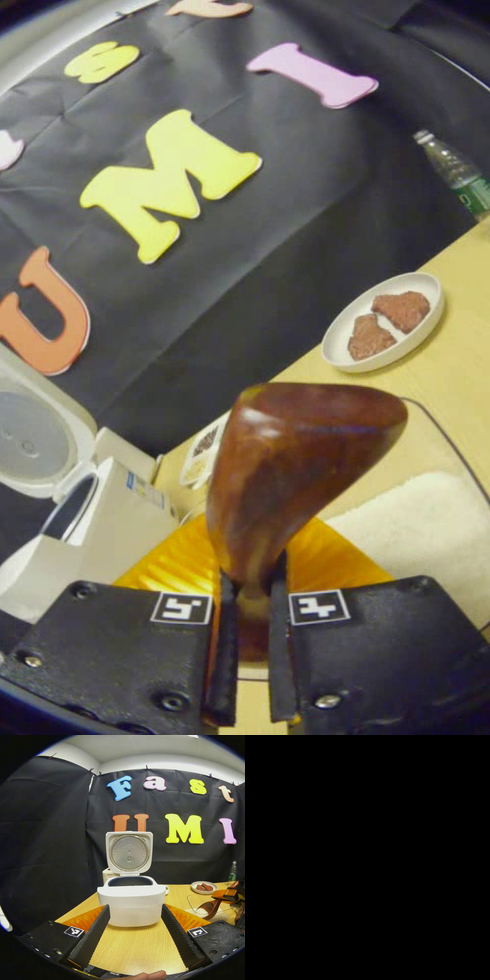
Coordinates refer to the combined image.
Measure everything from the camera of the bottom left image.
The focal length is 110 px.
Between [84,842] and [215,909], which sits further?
[84,842]

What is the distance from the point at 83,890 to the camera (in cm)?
89.2

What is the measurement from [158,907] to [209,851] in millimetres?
789

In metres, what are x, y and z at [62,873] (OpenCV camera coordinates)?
(-0.470, 0.133, 0.741)

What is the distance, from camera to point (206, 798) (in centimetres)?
65.8

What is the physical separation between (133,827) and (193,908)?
2.644ft

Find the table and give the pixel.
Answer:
(140, 945)

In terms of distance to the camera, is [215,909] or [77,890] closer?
[215,909]

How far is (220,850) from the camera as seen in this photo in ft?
2.171

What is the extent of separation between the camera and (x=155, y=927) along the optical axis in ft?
0.988

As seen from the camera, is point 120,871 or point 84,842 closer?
point 120,871

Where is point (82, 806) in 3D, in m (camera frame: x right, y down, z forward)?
(-0.389, -0.528, 0.852)

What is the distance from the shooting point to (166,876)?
0.847 meters

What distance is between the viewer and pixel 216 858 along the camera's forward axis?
2.244 feet

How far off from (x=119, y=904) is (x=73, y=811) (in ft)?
2.882

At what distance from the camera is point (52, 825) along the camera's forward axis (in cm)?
64.2

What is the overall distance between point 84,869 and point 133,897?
2.439 feet

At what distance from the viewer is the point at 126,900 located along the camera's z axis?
283 mm
